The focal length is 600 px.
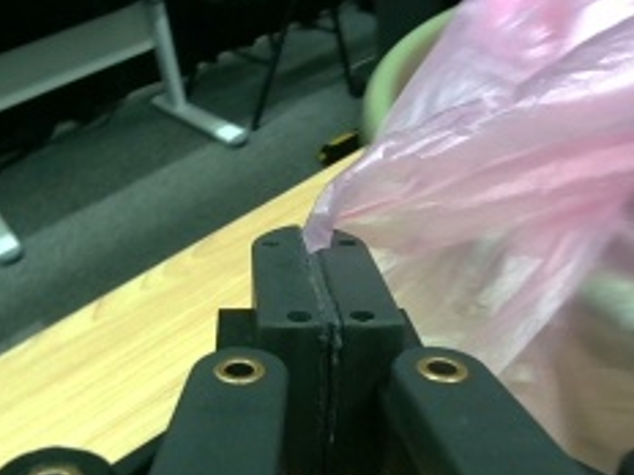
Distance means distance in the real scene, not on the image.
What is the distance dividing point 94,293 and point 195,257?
3.554ft

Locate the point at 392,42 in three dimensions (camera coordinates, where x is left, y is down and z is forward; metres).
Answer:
(-0.183, -0.487, 1.540)

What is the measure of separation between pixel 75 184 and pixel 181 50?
26.86 inches

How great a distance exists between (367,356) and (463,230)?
68 mm

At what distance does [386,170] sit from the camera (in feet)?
0.47

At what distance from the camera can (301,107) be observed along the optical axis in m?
2.10

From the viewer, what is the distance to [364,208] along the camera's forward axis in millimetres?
144

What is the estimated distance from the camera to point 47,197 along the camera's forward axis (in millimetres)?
1774

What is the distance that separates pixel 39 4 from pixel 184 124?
1.913 ft

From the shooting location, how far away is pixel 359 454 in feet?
0.29

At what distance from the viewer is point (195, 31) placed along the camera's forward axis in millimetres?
2174

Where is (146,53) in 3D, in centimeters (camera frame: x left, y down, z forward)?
(63.7, -68.3, 218.4)

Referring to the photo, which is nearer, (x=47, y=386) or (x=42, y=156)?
(x=47, y=386)

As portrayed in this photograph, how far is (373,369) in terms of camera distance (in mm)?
86

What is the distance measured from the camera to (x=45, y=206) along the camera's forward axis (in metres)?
1.74

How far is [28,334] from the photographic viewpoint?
1321 mm

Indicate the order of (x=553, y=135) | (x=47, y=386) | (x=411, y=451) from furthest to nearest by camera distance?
(x=47, y=386) → (x=553, y=135) → (x=411, y=451)

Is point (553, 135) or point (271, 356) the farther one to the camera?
point (553, 135)

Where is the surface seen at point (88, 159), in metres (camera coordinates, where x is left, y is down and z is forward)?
(0.765, -0.261, 1.934)

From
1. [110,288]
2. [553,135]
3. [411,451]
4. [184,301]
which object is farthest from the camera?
[110,288]

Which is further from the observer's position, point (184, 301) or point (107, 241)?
point (107, 241)

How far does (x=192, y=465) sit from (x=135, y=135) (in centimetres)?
211.9

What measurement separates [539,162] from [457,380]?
0.08 m
